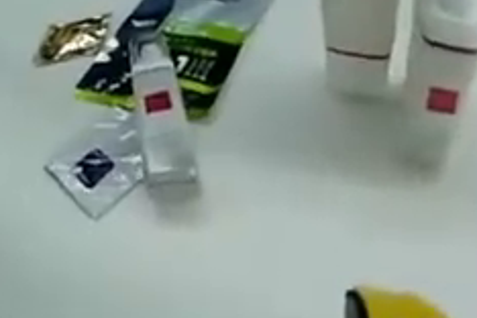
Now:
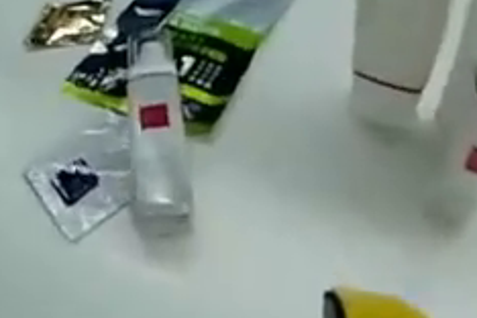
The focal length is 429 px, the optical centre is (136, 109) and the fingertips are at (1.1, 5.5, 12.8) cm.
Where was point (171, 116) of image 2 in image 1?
[173, 100]
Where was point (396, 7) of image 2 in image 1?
out of view
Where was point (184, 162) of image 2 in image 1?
[188, 138]
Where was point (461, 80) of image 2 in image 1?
[417, 40]
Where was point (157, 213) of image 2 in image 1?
[168, 179]
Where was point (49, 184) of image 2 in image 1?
[70, 173]
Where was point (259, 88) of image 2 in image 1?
[248, 76]
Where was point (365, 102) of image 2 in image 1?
[343, 78]
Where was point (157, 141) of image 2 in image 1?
[162, 122]
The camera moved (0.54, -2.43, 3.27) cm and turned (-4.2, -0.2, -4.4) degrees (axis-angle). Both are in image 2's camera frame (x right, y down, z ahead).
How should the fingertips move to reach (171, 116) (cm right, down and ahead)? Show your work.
Match in image 1: (173, 100)
Lens distortion: small
With the camera's turn undone = (173, 100) rotated by (4.2, 0.2, 4.4) degrees = (176, 71)
Disparity in y = 71 − 116 = -45 px
Pixels from centre = 71 − 109 = -38 px
Depth = (focal length × move down − pixels from centre × move ahead) / disparity = (429 × (-2.43) − (-38) × 3.27) / (-45) = (-1042.47 − (-124.26)) / (-45) = -918.21 / (-45) = 20.4 cm
Right of the camera = (x − centre x) × depth / focal length = (171 − 136) × 20.4 / 429 = 1.7 cm
Down from the camera = (y − centre y) × depth / focal length = (116 − 109) × 20.4 / 429 = 0.3 cm
Offset = (right, down, depth) − fingertips = (1.7, 0.3, 20.4) − (1.1, 5.5, 12.8) = (0.6, -5.2, 7.6) cm
Is that point where the fingertips would close? no
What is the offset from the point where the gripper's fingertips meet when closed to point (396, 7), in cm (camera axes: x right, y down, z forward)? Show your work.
Match in image 1: out of view, so can't triangulate
Depth by eye ≈ 15.4 cm
Right of the camera ≈ 11.1 cm
Down from the camera ≈ -4.4 cm
Offset = (right, down, depth) − fingertips = (11.1, -4.4, 15.4) − (1.1, 5.5, 12.8) = (10.0, -9.9, 2.6) cm
Is that point where the fingertips would close? no
